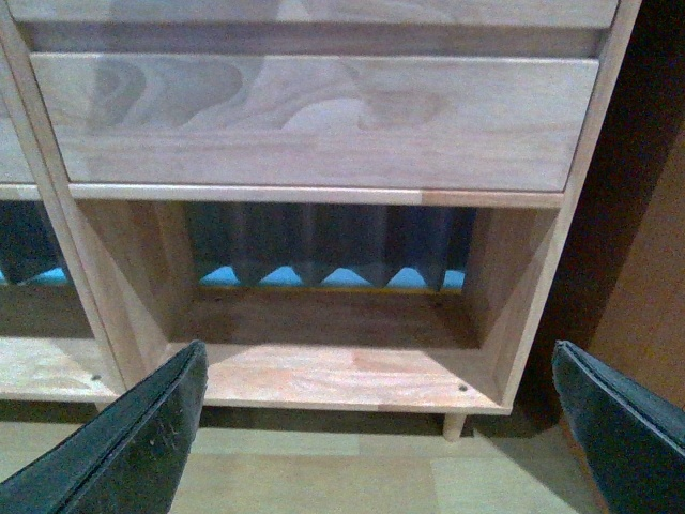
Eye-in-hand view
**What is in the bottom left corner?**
A dark gripper finger

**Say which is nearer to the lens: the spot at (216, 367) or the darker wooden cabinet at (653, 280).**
the darker wooden cabinet at (653, 280)

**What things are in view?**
Wooden shelving unit, dark curtain, floor, brown wooden panel, gripper fingers

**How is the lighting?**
Rather dim, with a darker right side

